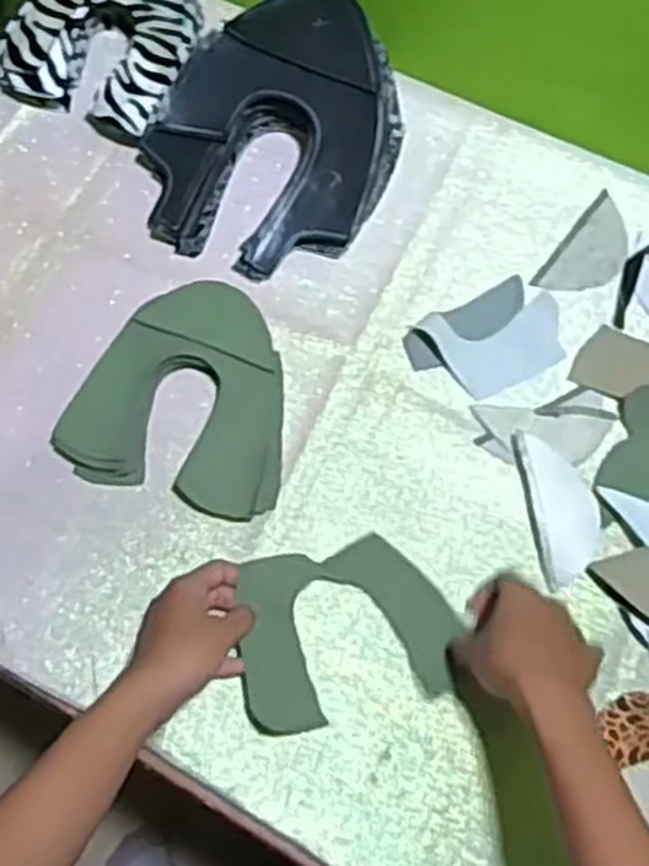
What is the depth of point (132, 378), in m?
0.696
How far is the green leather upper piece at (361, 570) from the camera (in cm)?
64.8
